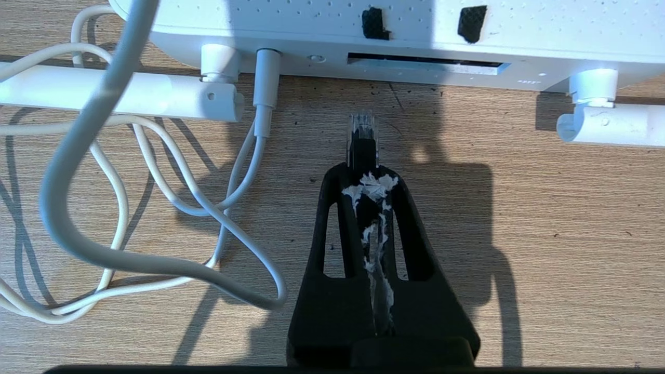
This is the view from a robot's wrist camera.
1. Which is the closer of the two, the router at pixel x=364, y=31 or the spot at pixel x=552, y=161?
the router at pixel x=364, y=31
